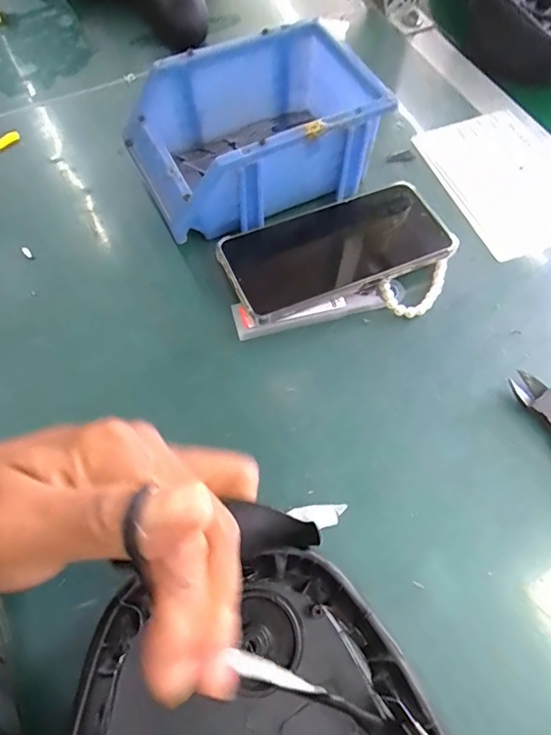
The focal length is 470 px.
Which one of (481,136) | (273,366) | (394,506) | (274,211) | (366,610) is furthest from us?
(481,136)

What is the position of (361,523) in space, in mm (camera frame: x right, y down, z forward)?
(51, 93, 283)

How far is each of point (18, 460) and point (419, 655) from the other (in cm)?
22.5

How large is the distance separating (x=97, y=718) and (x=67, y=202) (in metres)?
0.39

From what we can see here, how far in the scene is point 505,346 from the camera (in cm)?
33.7

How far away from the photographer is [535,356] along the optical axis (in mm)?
332

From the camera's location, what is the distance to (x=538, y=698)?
0.24 meters

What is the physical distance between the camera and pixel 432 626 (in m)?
0.26

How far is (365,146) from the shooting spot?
0.36 m

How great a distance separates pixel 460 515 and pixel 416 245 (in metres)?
0.19

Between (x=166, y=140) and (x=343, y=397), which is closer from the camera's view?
(x=343, y=397)

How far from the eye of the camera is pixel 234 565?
0.15 m

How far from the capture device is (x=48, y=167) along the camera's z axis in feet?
1.37

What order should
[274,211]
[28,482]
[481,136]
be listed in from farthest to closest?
[481,136] > [274,211] > [28,482]

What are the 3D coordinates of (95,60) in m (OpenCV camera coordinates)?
(-0.189, -0.322, 0.497)

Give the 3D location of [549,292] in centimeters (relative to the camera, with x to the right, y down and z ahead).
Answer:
(20.6, -5.7, 35.7)

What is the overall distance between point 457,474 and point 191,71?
1.153 ft

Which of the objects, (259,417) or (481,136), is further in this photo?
(481,136)

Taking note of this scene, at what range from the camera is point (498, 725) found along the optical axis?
0.761ft

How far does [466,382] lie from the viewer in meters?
0.32

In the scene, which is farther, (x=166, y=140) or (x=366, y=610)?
(x=166, y=140)

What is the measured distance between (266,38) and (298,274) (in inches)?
7.41

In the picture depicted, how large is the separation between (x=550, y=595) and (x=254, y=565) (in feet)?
0.57
